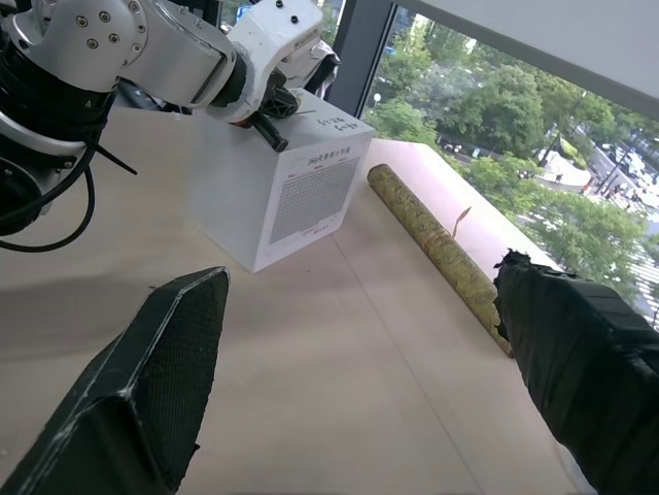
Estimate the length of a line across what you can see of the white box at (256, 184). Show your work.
Actual size: about 19.4 cm
Opposite edges: (192, 200), (362, 159)
Size in the image = sqrt((362 - 192)^2 + (200 - 159)^2) = 175 px
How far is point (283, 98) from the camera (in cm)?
36.0
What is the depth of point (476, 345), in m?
0.432
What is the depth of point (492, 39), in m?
0.645
